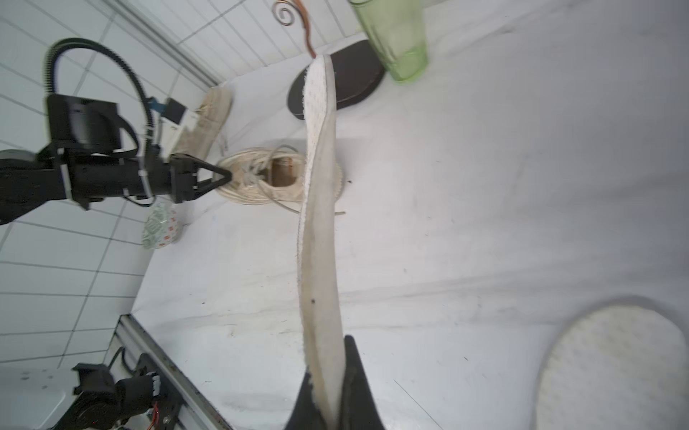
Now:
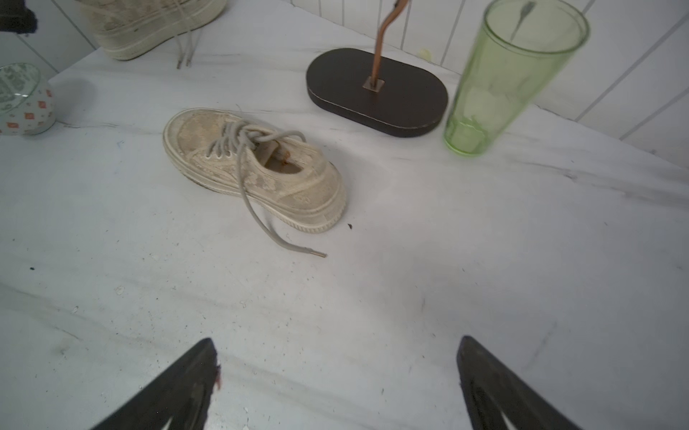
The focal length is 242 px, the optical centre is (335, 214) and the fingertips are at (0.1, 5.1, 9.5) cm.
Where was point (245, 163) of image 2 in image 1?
[265, 187]
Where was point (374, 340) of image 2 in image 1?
[391, 242]
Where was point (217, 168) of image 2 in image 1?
[254, 193]
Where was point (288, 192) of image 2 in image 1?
[297, 193]
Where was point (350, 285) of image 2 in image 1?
[365, 219]
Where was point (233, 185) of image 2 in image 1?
[267, 200]
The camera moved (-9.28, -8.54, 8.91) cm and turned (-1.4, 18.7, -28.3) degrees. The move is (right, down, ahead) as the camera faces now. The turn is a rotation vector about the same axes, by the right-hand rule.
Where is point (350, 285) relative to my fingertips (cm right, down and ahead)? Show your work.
In image 1: (365, 219)
Lens distortion: small
Without the rotation = (365, 219) rotated by (1.4, -18.7, 28.3) degrees = (284, 208)
Shift in y = 208 − 285 = -77 px
Pixels from centre = 208 − 214 = -6 px
Depth = (focal length × move down − pixels from centre × move ahead) ÷ shift = (242 × (-8.54) − (-6) × 8.91) ÷ (-77) = (-2066.68 − (-53.46)) ÷ (-77) = -2013.22 ÷ (-77) = 26.1 cm
Right of the camera ≈ 1.6 cm
Down from the camera ≈ 7.2 cm
Offset = (right, down, depth) − fingertips = (1.6, 7.2, 26.1) − (0.1, 5.1, 9.5) = (1.5, 2.1, 16.6) cm
Between the fingers? no
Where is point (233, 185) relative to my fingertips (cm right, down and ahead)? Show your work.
In image 1: (267, 200)
Lens distortion: small
Without the rotation = (267, 200) rotated by (1.4, -18.7, 28.3) degrees = (193, 135)
Shift in y = 135 − 185 = -50 px
Pixels from centre = 135 − 214 = -79 px
Depth = (focal length × move down − pixels from centre × move ahead) ÷ shift = (242 × (-8.54) − (-79) × 8.91) ÷ (-50) = (-2066.68 − (-703.89)) ÷ (-50) = -1362.79 ÷ (-50) = 27.3 cm
Right of the camera ≈ -11.6 cm
Down from the camera ≈ -3.1 cm
Offset = (right, down, depth) − fingertips = (-11.6, -3.1, 27.3) − (0.1, 5.1, 9.5) = (-11.7, -8.2, 17.8) cm
Between the fingers? no
